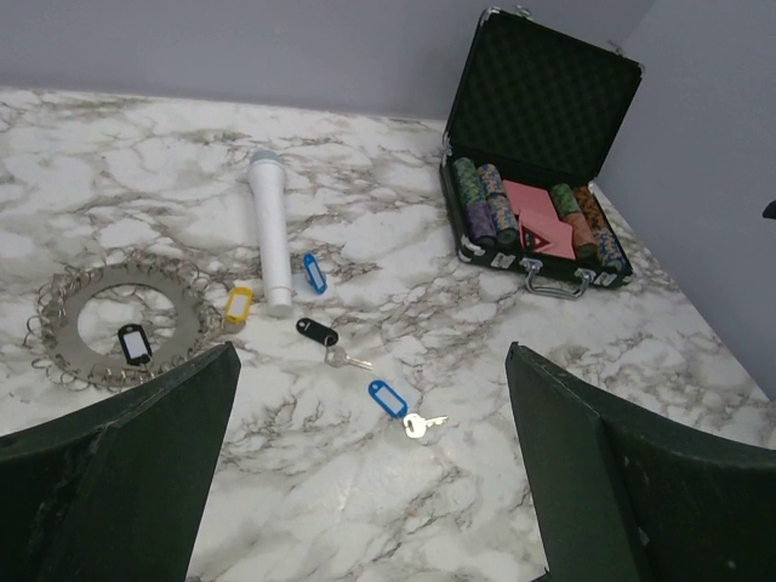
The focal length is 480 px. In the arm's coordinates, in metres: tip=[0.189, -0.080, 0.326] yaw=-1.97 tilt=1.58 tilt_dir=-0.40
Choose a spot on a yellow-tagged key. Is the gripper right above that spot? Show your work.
Yellow-tagged key: at (239, 304)
Spot straight below the gripper: (253, 561)
Error right in the picture ~ -0.058 m
Error up in the picture ~ 0.238 m
Picture right, in the arm's axes = (cos(yaw), sin(yaw)) = (cos(-1.97), sin(-1.97)) = (-0.389, -0.921)
Picture up, in the arm's axes = (-sin(yaw), cos(yaw)) = (0.921, -0.389)
Move = error right * picture right + error up * picture up = -0.058 * (-0.389, -0.921) + 0.238 * (0.921, -0.389) = (0.242, -0.039) m
New position = tip + move = (0.189, -0.080) + (0.242, -0.039) = (0.431, -0.119) m
Length of the move = sqrt(0.242**2 + (-0.039)**2) = 0.245 m
Lined up (within 0.02 m)? 0.245 >= 0.02, so no
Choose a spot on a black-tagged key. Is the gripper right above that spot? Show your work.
Black-tagged key: at (133, 344)
Spot straight below the gripper: (253, 561)
Error right in the picture ~ -0.142 m
Error up in the picture ~ 0.168 m
Picture right, in the arm's axes = (cos(yaw), sin(yaw)) = (cos(-1.97), sin(-1.97)) = (-0.389, -0.921)
Picture up, in the arm's axes = (-sin(yaw), cos(yaw)) = (0.921, -0.389)
Move = error right * picture right + error up * picture up = -0.142 * (-0.389, -0.921) + 0.168 * (0.921, -0.389) = (0.210, 0.065) m
New position = tip + move = (0.189, -0.080) + (0.210, 0.065) = (0.399, -0.015) m
Length of the move = sqrt(0.210**2 + 0.065**2) = 0.220 m
Lined up (within 0.02 m)? 0.220 >= 0.02, so no
